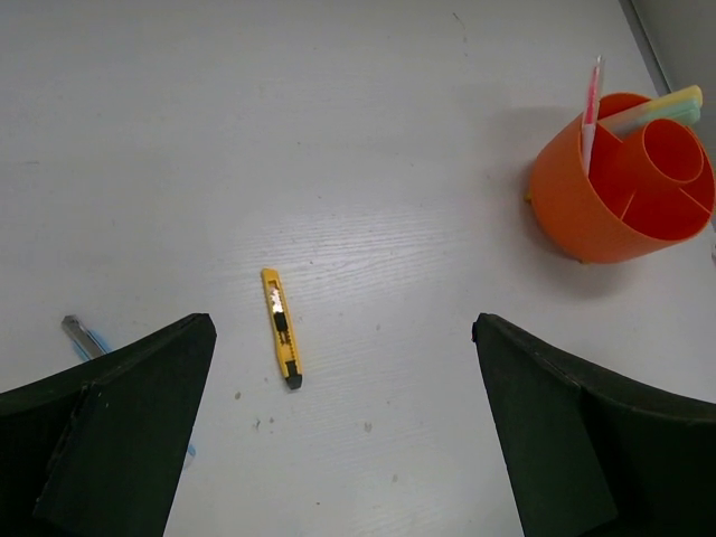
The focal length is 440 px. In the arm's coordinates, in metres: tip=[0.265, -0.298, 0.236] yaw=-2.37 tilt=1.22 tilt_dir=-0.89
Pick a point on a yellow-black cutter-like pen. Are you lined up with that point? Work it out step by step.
Yellow-black cutter-like pen: pixel (286, 351)
Spot straight below the gripper: (286, 377)
Offset right in the image: about 0.000 m
Offset up in the image: about 0.021 m
Image right, in the arm's axes = (cos(yaw), sin(yaw)) = (cos(-2.37), sin(-2.37)) = (-0.717, -0.697)
Image up, in the arm's axes = (-sin(yaw), cos(yaw)) = (0.697, -0.717)
Move = offset right * image right + offset up * image up = 0.000 * (-0.717, -0.697) + 0.021 * (0.697, -0.717) = (0.015, -0.015) m
Goal = tip + move = (0.265, -0.298) + (0.015, -0.015) = (0.280, -0.313) m
Length of the move = sqrt(0.015^2 + (-0.015)^2) = 0.021 m
Lined up (within 0.02 m)? 0.021 >= 0.02, so no
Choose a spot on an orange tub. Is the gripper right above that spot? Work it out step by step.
Orange tub: pixel (644, 200)
Spot straight below the gripper: (286, 377)
Offset right in the image: about 0.301 m
Offset up in the image: about 0.151 m
Image right, in the arm's axes = (cos(yaw), sin(yaw)) = (cos(-2.37), sin(-2.37)) = (-0.717, -0.697)
Image up, in the arm's axes = (-sin(yaw), cos(yaw)) = (0.697, -0.717)
Move = offset right * image right + offset up * image up = 0.301 * (-0.717, -0.697) + 0.151 * (0.697, -0.717) = (-0.111, -0.318) m
Goal = tip + move = (0.265, -0.298) + (-0.111, -0.318) = (0.154, -0.616) m
Length of the move = sqrt((-0.111)^2 + (-0.318)^2) = 0.337 m
Lined up (within 0.02 m)? 0.337 >= 0.02, so no
